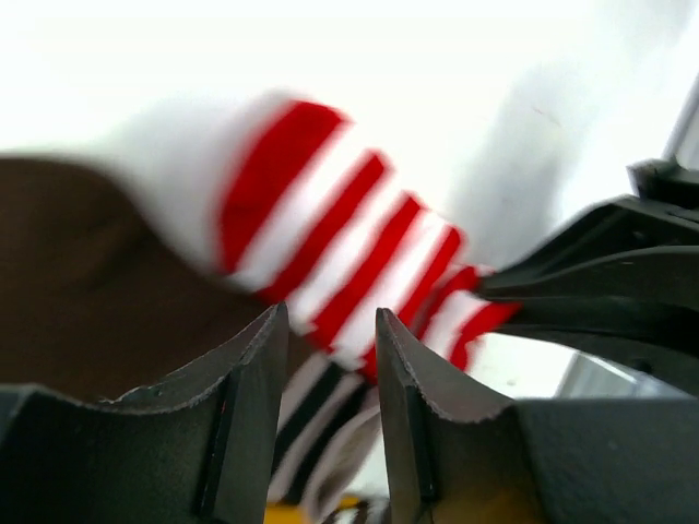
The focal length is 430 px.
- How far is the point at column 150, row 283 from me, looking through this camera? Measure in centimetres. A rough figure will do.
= 16
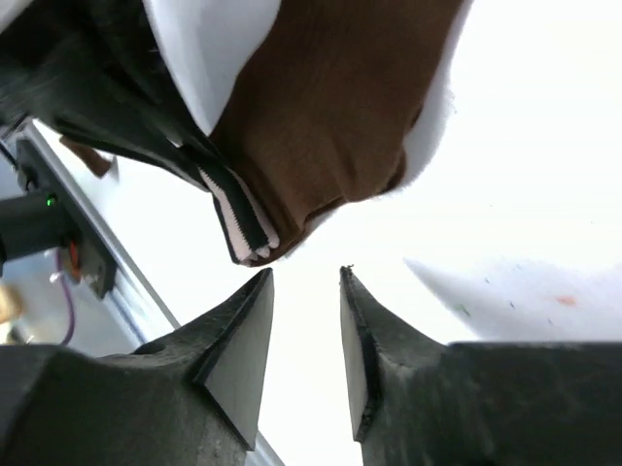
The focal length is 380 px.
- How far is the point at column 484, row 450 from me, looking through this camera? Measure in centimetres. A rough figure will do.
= 3
